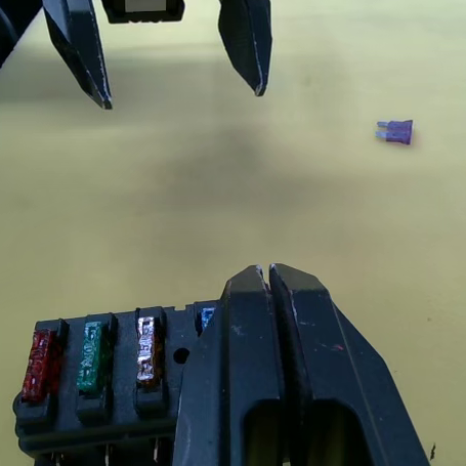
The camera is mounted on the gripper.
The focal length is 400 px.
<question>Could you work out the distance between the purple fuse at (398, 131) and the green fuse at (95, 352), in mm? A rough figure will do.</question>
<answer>195 millimetres</answer>
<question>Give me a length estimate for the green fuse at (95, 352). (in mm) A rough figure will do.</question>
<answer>Estimated 22 millimetres.</answer>
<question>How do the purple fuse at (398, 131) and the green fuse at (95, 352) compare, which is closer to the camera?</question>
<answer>Going with the green fuse.</answer>
